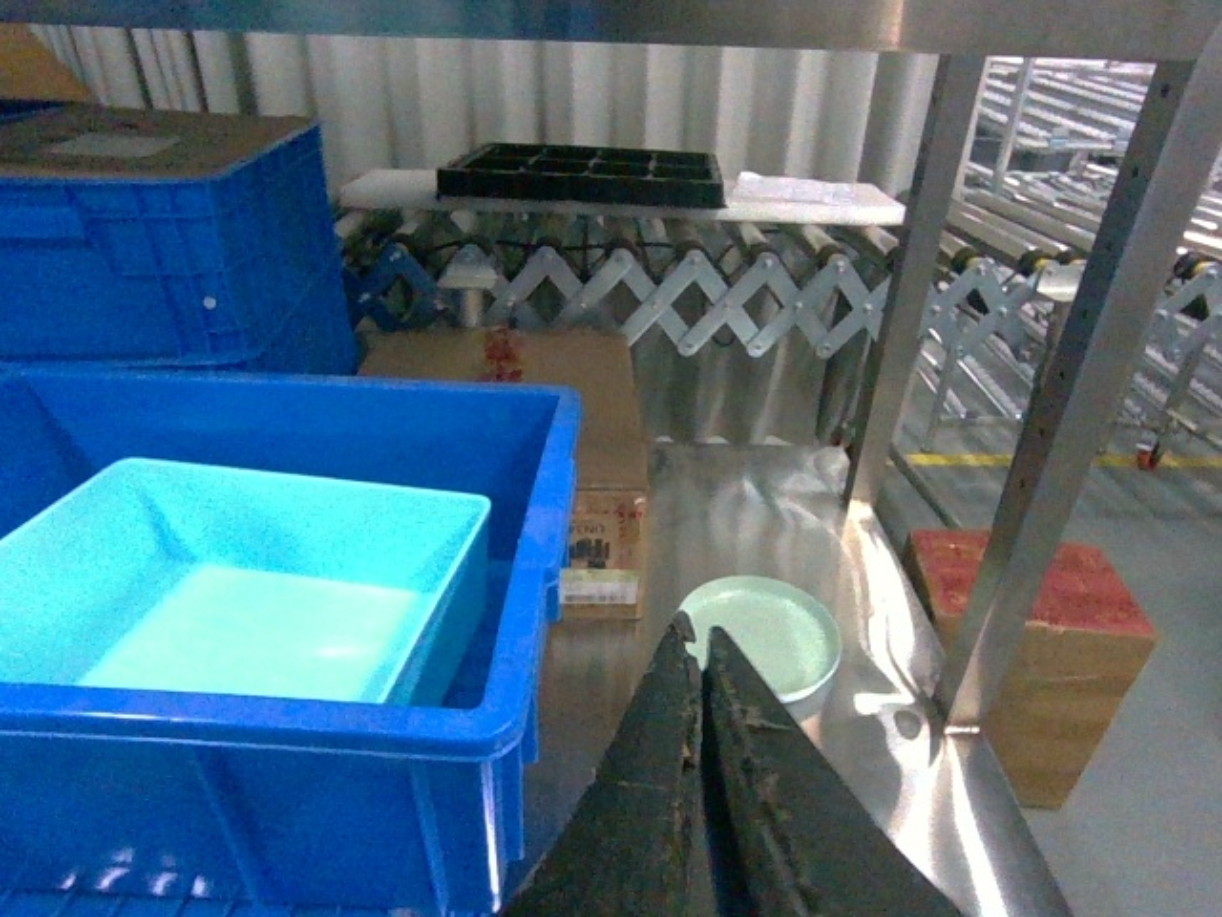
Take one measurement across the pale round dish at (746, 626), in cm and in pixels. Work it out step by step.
Physical size ≈ 18.3 cm
Edge pixels: (685, 600), (836, 664)
Size in the image = sqrt((836 - 685)^2 + (664 - 600)^2) = 164 px
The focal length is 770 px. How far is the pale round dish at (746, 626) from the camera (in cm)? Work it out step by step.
Distance = focal length * physical size / size in the image = 770 * 18.3 / 164 = 85.9 cm
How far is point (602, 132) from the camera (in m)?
1.701
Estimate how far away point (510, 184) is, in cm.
125.4
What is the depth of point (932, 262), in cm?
92.9
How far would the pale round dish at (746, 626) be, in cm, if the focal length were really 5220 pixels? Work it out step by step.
Distance = focal length * physical size / size in the image = 5220 * 18.3 / 164 = 582.5 cm
